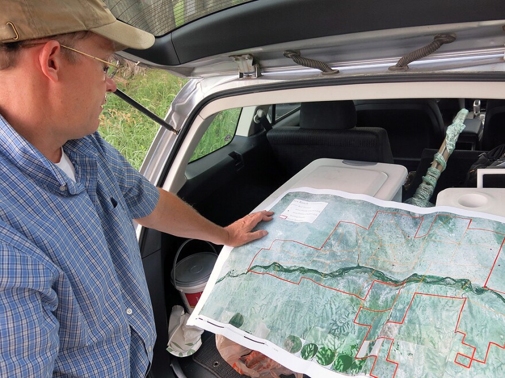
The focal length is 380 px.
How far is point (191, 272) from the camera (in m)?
1.479
